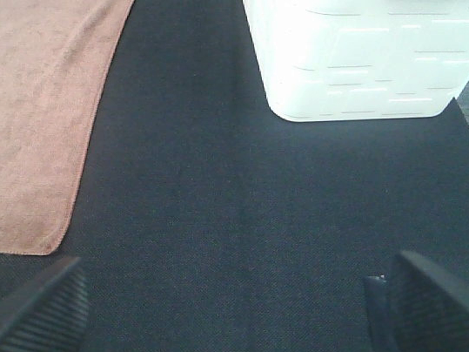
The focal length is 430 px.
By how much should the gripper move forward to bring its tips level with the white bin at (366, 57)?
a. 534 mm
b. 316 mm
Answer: b.
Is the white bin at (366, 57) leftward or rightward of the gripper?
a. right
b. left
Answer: a.
